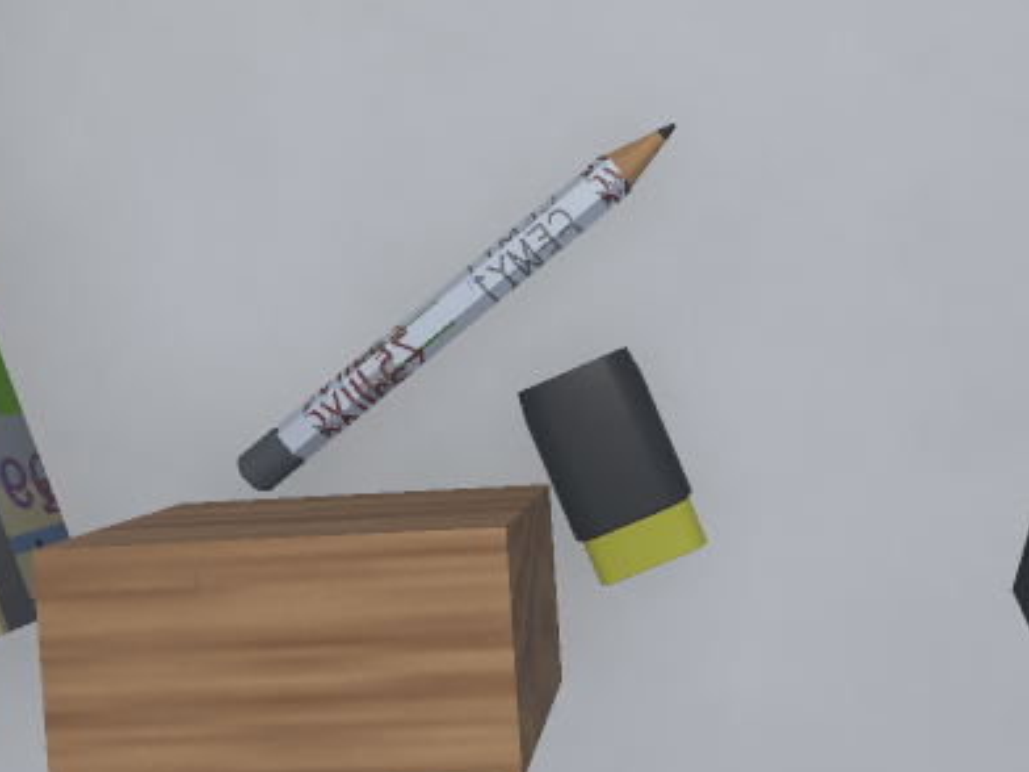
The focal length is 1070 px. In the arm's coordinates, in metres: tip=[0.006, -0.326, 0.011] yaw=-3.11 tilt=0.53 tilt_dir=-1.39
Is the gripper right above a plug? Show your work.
Plug: at (612, 466)
Spot straight below the gripper: (593, 435)
Error right in the image: about 0.004 m
Error up in the image: about -0.006 m
Image right, in the arm's axes = (cos(yaw), sin(yaw)) = (cos(-3.11), sin(-3.11)) = (-1.000, -0.032)
Image up, in the arm's axes = (-sin(yaw), cos(yaw)) = (0.032, -1.000)
Move = error right * image right + error up * image up = 0.004 * (-1.000, -0.032) + (-0.006) * (0.032, -1.000) = (-0.004, 0.006) m
New position = tip + move = (0.006, -0.326) + (-0.004, 0.006) = (0.002, -0.320) m
Length of the move = sqrt((-0.004)^2 + 0.006^2) = 0.007 m
Lined up (within 0.02 m)? 0.007 < 0.02, so yes
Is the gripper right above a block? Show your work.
Block: at (300, 644)
Spot straight below the gripper: (593, 435)
Error right in the image: about -0.044 m
Error up in the image: about -0.032 m
Image right, in the arm's axes = (cos(yaw), sin(yaw)) = (cos(-3.11), sin(-3.11)) = (-1.000, -0.032)
Image up, in the arm's axes = (-sin(yaw), cos(yaw)) = (0.032, -1.000)
Move = error right * image right + error up * image up = -0.044 * (-1.000, -0.032) + (-0.032) * (0.032, -1.000) = (0.043, 0.033) m
New position = tip + move = (0.006, -0.326) + (0.043, 0.033) = (0.049, -0.293) m
Length of the move = sqrt(0.043^2 + 0.033^2) = 0.054 m
Lined up (within 0.02 m)? 0.054 >= 0.02, so no
